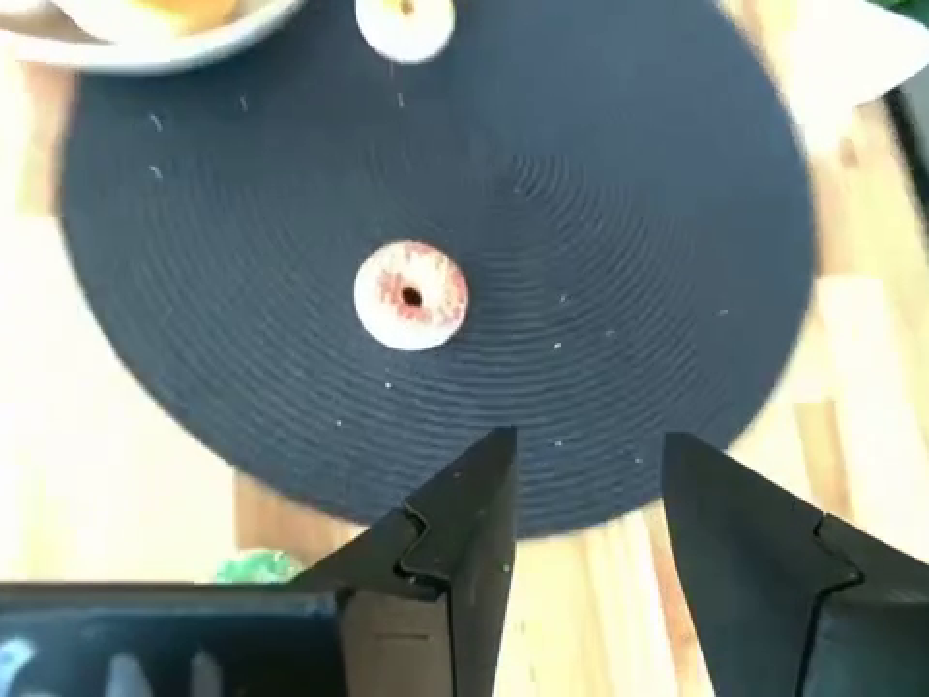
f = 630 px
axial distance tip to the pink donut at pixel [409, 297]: 185 mm
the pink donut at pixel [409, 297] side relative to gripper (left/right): left
